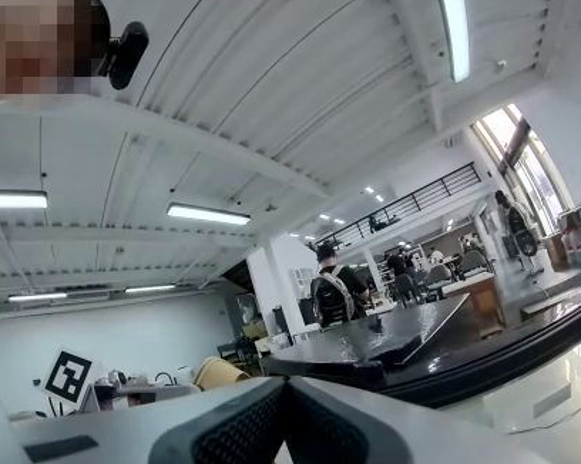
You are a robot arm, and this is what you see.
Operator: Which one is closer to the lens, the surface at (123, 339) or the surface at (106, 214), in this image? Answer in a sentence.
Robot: The surface at (106, 214) is nearer.
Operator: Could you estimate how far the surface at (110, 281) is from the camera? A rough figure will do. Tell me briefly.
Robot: Maybe 12 feet.
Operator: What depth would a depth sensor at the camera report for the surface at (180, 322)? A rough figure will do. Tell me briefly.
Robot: 14 feet from the camera.
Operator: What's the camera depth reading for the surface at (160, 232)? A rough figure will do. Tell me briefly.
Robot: Roughly 10 feet.
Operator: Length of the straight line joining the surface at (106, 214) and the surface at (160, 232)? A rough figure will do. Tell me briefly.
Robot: Close to 3 feet.
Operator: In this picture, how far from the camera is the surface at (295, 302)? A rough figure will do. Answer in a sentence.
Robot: The depth is 13 feet.
